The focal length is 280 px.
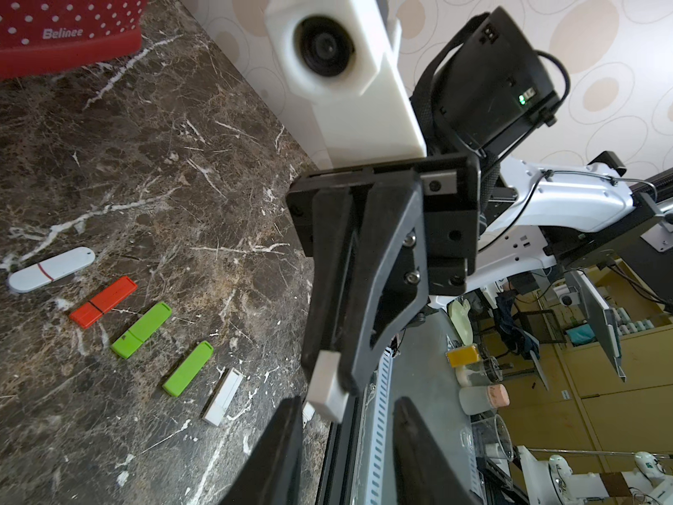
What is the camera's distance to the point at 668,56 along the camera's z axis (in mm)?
493

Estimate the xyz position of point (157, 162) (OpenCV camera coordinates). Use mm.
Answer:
(-236, -111, 382)

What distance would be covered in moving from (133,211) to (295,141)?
410 millimetres

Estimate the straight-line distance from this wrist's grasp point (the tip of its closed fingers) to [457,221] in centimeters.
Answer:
9.8

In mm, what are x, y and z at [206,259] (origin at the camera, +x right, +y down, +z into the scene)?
(-170, 8, 378)

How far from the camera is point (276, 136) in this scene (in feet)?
2.014

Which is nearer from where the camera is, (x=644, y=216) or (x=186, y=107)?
(x=644, y=216)

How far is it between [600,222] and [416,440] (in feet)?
1.371

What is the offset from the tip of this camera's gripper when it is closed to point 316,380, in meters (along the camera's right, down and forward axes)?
(-0.010, -0.012, -0.003)

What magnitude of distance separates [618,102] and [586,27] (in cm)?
15.8

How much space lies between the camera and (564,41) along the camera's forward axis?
512mm

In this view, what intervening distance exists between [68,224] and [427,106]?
1.123 ft

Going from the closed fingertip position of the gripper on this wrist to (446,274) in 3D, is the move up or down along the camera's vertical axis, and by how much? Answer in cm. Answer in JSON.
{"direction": "up", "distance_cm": 3.9}

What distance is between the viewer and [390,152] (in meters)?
0.140

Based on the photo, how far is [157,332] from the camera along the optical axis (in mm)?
303

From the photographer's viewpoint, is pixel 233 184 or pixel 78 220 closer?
pixel 78 220

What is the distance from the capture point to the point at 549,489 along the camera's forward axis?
788mm

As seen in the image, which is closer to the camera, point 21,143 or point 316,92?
point 316,92

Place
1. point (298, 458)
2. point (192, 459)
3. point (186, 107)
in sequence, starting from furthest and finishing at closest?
1. point (186, 107)
2. point (192, 459)
3. point (298, 458)

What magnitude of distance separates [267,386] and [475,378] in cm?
65.4

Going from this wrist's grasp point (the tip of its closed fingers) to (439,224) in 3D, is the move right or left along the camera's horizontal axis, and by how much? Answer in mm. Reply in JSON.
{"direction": "right", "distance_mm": 50}

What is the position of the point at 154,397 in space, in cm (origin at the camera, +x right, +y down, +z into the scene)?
(-17.6, 13.1, 27.9)

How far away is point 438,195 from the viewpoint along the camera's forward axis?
0.141 meters

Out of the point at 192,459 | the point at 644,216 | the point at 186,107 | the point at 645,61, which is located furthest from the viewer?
the point at 645,61

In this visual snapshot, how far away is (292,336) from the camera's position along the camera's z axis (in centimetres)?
43.4

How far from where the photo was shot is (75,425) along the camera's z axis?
23.4 centimetres

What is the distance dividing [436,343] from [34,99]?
87.3cm
